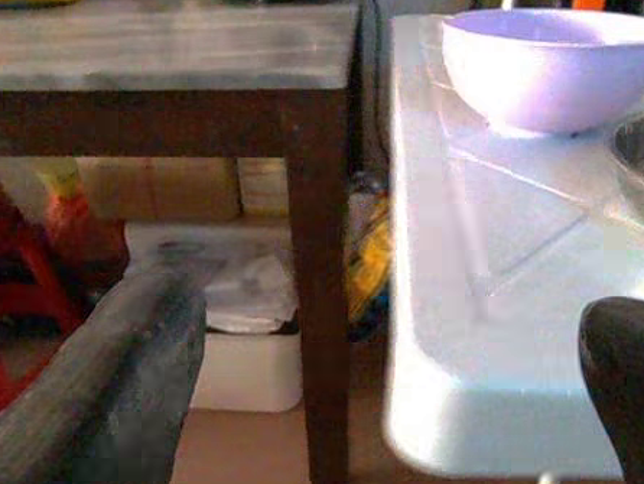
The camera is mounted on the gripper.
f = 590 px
Which one is closer up, the spot at pixel 65,377 or the spot at pixel 604,256? Answer: That would be the spot at pixel 65,377.
i need the depth for the spot at pixel 516,182
I need it in mm. Answer: I'd estimate 307 mm.
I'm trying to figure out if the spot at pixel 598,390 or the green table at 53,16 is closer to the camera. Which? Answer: I can't find the green table in this picture.
